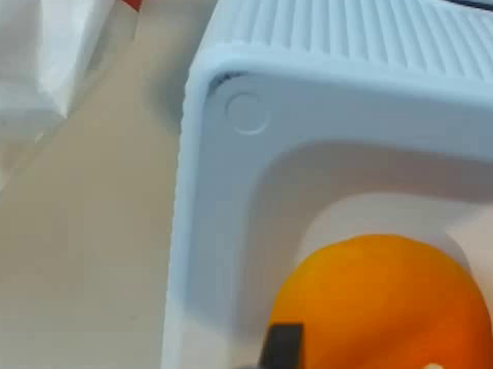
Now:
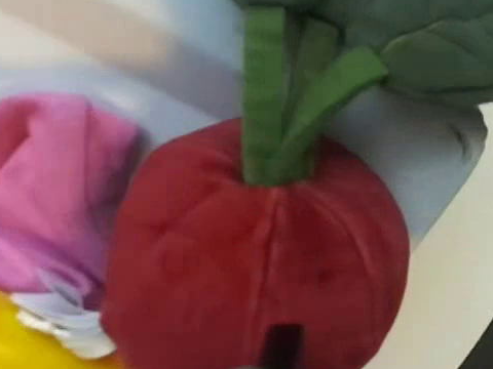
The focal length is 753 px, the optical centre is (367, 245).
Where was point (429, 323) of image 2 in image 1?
out of view
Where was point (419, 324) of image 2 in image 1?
out of view
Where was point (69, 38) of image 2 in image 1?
out of view
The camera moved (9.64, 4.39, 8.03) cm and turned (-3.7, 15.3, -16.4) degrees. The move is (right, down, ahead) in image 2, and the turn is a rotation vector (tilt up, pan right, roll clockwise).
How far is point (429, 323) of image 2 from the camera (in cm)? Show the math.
Same point in image 1: out of view, so can't triangulate
Estimated depth ≈ 42.2 cm
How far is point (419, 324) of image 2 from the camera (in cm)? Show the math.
Same point in image 1: out of view, so can't triangulate
Estimated depth ≈ 41.9 cm
